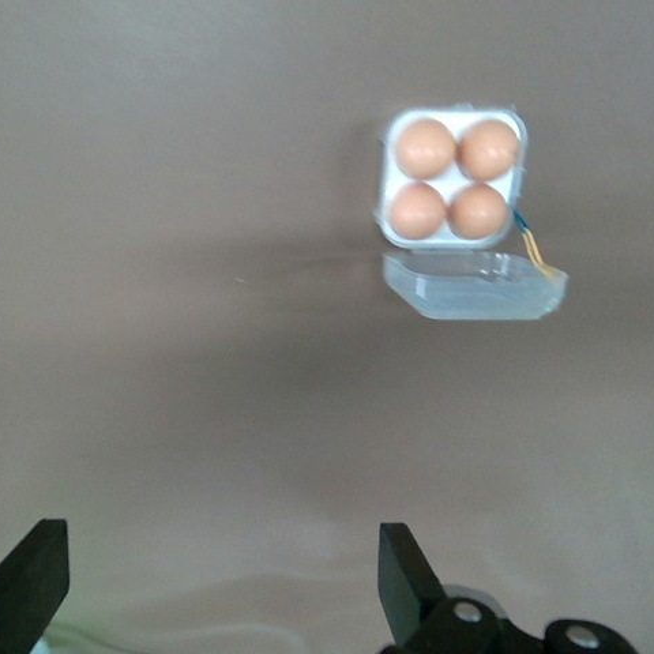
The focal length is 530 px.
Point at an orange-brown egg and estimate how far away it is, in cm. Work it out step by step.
Pixel: (480, 210)
Edges: (458, 195), (496, 232)
Span in pixels = √((496 - 458)² + (232 - 195)²) = 53 px
True span ≈ 3.8 cm
Distance = focal length × true span / span in pixels = 530 × 3.8 / 53 = 38.0 cm
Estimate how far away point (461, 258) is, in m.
0.406
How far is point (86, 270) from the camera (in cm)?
44.3
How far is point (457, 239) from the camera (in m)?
0.399
